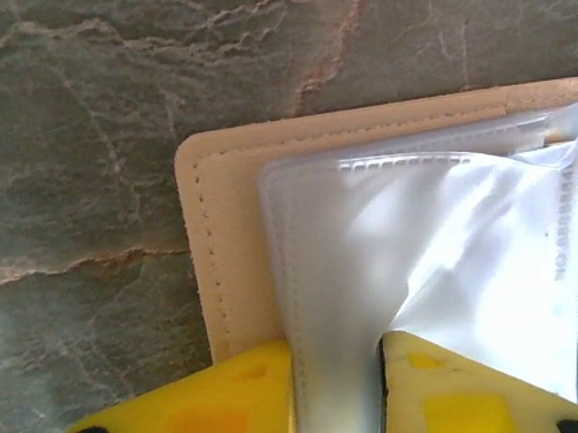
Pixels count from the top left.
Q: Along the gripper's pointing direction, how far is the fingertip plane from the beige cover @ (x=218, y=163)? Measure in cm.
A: about 0.9 centimeters
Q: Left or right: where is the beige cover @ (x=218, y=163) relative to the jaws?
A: left
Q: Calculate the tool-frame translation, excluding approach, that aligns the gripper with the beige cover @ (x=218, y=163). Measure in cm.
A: left by 2.1 centimeters and up by 3.5 centimeters
